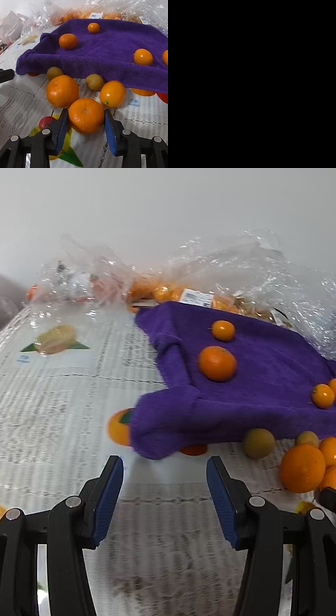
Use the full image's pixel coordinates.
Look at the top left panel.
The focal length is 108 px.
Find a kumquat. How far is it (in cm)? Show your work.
Position in the image: (112, 94)
Opposite edges: (112, 80), (112, 108)
Size in the image = 108 − 80 = 28 px
Real size ≈ 3.3 cm
Distance = focal length × real size / size in the image = 108 × 3.3 / 28 = 12.7 cm
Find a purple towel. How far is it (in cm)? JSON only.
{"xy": [110, 48], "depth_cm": 21.9}
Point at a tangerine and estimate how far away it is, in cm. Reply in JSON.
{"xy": [67, 41], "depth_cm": 21.3}
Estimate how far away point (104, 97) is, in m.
0.12
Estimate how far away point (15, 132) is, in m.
0.12
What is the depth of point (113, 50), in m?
0.21
